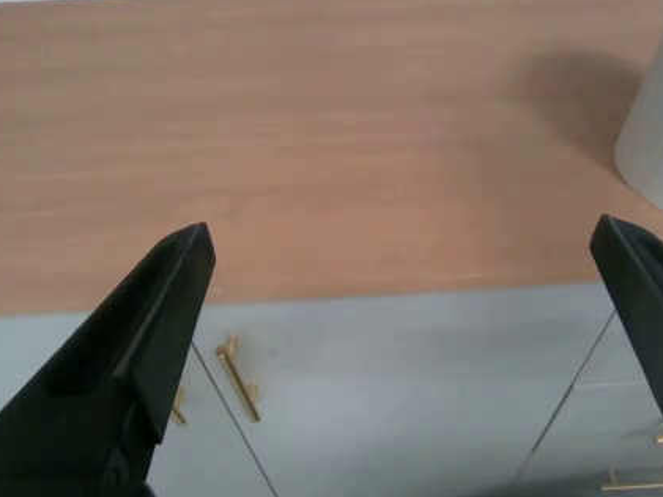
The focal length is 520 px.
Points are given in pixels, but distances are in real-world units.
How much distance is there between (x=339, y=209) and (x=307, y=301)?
0.337ft

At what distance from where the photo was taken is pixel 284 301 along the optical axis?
16.36 inches

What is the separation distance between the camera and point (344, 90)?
0.619 meters

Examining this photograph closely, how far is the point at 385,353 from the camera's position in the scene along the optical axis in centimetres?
53.0

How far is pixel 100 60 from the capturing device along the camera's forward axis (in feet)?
2.265

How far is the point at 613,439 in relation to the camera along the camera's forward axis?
79.0cm

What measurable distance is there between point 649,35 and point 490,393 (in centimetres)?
54.6

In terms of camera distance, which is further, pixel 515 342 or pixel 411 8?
pixel 411 8

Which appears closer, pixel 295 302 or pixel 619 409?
pixel 295 302

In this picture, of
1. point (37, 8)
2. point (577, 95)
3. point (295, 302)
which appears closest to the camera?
point (295, 302)

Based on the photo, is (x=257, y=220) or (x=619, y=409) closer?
(x=257, y=220)

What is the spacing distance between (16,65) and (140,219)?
1.236 ft

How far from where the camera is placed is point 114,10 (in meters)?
0.796

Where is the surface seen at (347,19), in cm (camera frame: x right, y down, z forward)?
(2.4, -33.1, 74.9)

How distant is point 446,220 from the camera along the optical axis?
46.2cm

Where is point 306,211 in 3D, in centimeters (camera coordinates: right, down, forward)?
(-2.2, -3.4, 47.9)

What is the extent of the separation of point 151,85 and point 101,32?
0.182 meters

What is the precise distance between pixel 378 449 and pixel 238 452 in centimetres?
21.6

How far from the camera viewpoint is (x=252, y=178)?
0.514m

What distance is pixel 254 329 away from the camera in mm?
484

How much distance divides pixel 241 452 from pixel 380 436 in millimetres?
216

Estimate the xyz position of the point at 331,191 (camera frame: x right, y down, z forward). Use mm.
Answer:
(1, -55, 496)

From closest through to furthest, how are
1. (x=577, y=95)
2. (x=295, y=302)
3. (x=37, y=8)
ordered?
1. (x=295, y=302)
2. (x=577, y=95)
3. (x=37, y=8)
